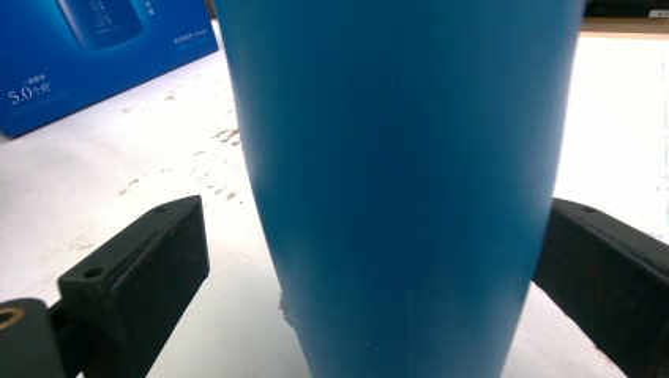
In this picture, how far from the camera is the point at (153, 281)? Approximately 0.069 metres
Camera-to-bottle at (403, 181) range? Approximately 0.036 metres
Give me the depth of the point at (602, 62). Approximately 0.268 metres
which of the point at (527, 315) and the point at (276, 160) does the camera see from farther away The point at (527, 315)
Please compare the point at (281, 224) and the point at (19, 224) and say which is nearer to the camera. The point at (281, 224)
Give me the depth of the point at (626, 94). Approximately 0.225 metres
